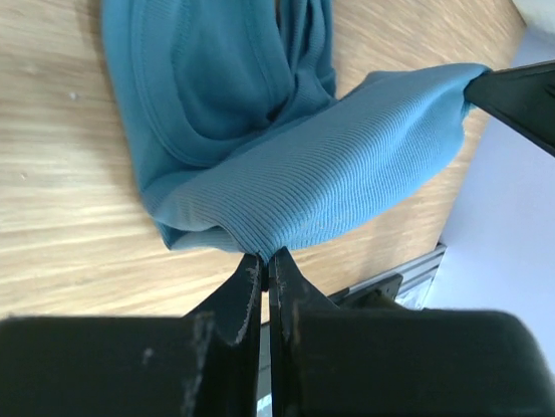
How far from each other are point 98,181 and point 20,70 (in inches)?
2.53

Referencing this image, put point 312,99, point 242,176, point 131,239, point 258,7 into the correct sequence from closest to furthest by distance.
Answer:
1. point 242,176
2. point 258,7
3. point 131,239
4. point 312,99

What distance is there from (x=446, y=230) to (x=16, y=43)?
0.768m

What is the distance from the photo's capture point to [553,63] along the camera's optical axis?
0.187 metres

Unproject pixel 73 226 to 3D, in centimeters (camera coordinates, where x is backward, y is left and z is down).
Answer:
(-20.7, 10.8, 1.0)

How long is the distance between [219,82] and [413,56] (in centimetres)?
25.6

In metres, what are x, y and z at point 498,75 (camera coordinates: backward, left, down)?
(-0.198, -0.113, -0.068)

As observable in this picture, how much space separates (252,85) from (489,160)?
618 millimetres

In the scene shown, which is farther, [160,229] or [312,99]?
[312,99]

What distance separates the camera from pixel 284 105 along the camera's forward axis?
25.4 cm

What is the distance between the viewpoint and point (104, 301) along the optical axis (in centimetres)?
24.2

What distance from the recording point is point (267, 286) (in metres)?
0.108

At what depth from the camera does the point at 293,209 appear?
0.434 ft

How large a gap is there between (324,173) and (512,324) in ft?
0.359

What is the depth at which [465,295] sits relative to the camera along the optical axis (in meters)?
0.776

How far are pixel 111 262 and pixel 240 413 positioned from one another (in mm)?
197

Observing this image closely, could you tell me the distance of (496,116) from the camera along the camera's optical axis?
20.4 cm

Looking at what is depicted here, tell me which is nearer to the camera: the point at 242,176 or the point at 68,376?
the point at 68,376

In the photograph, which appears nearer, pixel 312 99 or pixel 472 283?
pixel 312 99

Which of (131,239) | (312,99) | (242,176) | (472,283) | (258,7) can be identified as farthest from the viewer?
(472,283)

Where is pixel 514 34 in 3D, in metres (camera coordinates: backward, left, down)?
(-0.580, -0.356, -0.261)

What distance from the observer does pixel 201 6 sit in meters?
0.196

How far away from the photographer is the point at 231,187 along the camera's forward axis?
0.500 ft
